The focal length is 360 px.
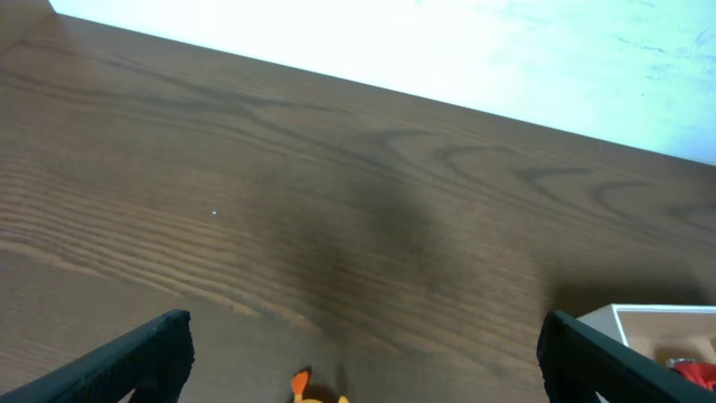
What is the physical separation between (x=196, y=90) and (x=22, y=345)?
0.331m

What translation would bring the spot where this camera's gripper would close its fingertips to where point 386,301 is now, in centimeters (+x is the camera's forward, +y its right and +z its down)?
(26.7, 2.6, 6.5)

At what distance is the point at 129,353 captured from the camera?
0.073 meters

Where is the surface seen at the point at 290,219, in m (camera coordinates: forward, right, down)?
(0.398, -0.078, 0.019)

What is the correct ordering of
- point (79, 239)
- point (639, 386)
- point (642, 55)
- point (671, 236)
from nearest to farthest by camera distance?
1. point (639, 386)
2. point (79, 239)
3. point (642, 55)
4. point (671, 236)

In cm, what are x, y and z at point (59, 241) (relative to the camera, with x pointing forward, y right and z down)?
(35.5, -29.9, 3.8)

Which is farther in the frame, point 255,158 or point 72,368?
point 255,158

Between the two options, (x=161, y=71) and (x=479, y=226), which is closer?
(x=479, y=226)

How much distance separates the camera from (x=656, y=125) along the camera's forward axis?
1.595 feet

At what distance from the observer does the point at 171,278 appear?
35.0 centimetres

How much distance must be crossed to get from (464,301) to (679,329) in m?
0.193

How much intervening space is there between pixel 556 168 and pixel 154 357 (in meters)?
0.514

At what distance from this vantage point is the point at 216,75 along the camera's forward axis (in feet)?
1.650

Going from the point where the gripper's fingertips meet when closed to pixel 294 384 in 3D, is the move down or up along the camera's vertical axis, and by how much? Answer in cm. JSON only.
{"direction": "down", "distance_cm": 12.3}

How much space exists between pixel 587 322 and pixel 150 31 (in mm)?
646

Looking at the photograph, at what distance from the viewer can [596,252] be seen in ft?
1.387

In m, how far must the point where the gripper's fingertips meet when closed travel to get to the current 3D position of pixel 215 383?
0.274

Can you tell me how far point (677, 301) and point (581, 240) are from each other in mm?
116

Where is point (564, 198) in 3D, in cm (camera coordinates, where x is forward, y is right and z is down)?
(45.9, 25.7, -0.5)

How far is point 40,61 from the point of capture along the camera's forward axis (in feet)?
1.577

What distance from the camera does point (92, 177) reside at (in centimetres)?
39.7

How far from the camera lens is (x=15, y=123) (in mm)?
423

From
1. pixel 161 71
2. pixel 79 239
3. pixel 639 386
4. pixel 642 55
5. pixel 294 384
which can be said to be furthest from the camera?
pixel 161 71

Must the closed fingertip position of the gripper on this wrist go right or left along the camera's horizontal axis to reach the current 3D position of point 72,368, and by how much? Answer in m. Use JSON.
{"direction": "left", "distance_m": 0.051}

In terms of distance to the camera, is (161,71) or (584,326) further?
(161,71)

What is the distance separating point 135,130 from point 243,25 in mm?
197

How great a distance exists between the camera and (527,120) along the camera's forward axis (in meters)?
0.522
